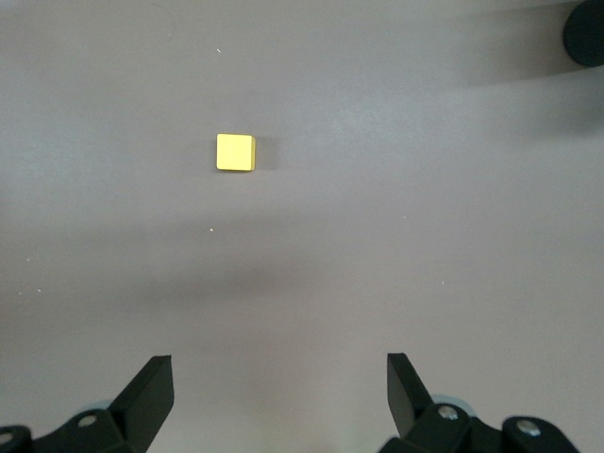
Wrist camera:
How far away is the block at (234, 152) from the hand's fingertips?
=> 40.3 centimeters
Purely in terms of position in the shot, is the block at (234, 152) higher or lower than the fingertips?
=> higher
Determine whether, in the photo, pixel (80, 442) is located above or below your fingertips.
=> below
